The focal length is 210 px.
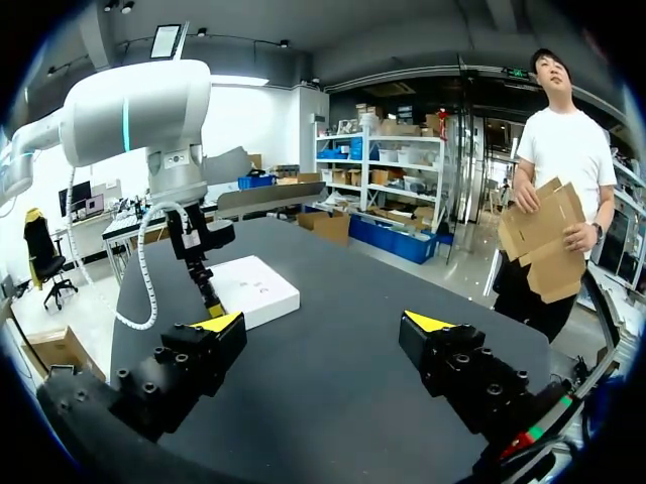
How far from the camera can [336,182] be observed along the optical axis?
350.4 centimetres

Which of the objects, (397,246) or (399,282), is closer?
(399,282)

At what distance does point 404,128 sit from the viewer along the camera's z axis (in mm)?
2260

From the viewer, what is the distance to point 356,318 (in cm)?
37.2

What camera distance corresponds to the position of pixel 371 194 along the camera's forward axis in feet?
10.495

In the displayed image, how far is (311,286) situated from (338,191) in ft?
11.999

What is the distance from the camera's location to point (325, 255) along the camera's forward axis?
624 mm

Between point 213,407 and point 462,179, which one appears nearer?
point 213,407

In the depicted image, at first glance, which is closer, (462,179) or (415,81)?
(462,179)

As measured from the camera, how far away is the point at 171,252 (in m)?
0.601

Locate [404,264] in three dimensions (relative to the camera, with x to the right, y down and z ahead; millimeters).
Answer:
(860, 240, 2199)

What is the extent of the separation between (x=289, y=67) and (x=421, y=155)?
2.892 m

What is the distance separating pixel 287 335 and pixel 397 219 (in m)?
2.652

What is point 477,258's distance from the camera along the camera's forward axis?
2303 millimetres

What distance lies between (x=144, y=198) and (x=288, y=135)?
9.236 feet

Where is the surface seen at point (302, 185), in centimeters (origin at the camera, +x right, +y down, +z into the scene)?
(-26.0, -65.4, 234.2)

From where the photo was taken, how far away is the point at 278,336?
1.058 ft
